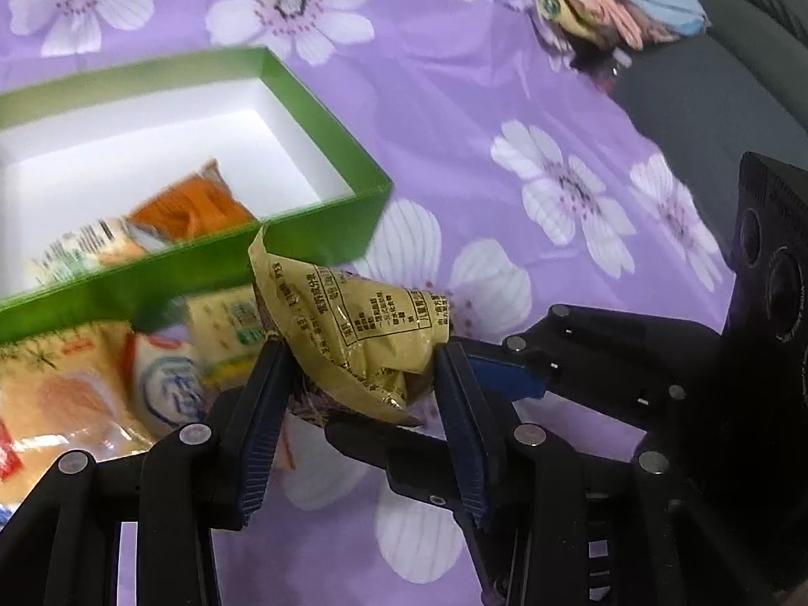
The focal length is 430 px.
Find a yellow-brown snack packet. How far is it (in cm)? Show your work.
Position in the image: (362, 330)
Endpoints: (312, 382), (356, 276)
Apparent size = sqrt((356 - 312)^2 + (382 - 276)^2) = 115 px
True size: about 3.3 cm
Depth = focal length * true size / apparent size = 430 * 3.3 / 115 = 12.3 cm
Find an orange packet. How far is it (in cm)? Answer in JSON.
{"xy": [192, 209], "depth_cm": 22.5}
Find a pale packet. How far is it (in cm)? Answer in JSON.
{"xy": [91, 247], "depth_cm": 22.4}
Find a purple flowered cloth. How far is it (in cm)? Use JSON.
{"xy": [439, 101], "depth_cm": 49.9}
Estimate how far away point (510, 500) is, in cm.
6.4
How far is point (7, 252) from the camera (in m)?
0.221
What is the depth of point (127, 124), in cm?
31.8
